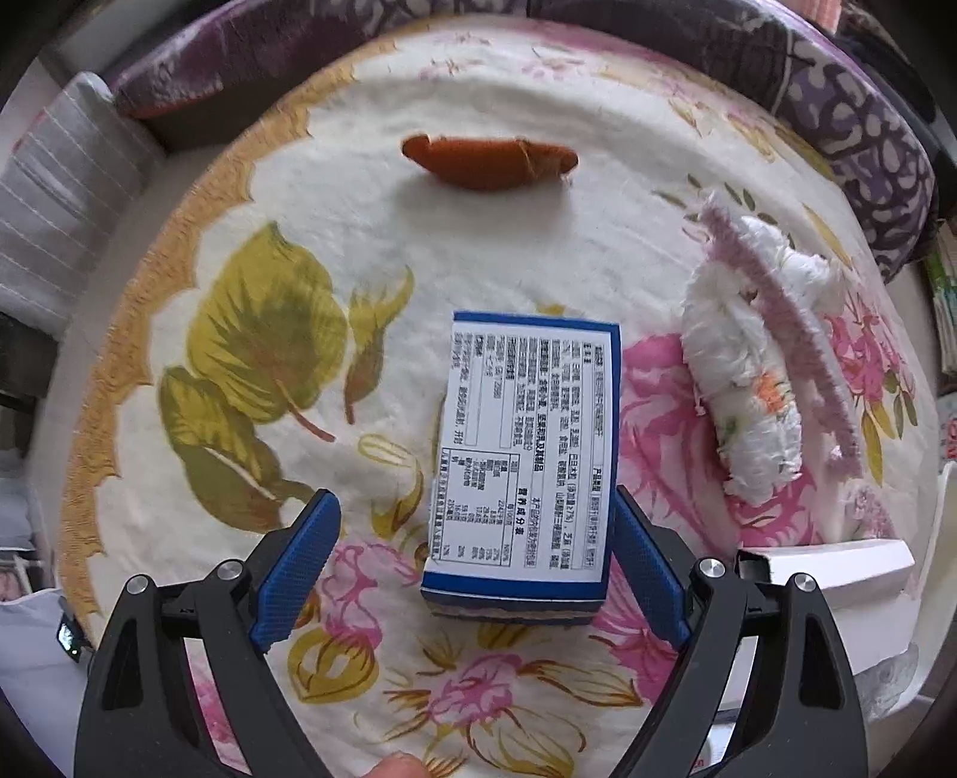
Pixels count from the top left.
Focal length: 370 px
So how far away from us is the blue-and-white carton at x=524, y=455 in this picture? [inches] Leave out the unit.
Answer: 4.2
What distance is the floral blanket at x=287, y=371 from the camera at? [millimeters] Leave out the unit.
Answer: 139
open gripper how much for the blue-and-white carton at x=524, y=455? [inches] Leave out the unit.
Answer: 2.1
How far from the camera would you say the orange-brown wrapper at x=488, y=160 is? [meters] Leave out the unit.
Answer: 0.137
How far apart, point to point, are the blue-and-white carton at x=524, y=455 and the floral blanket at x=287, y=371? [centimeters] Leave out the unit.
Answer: 10.0
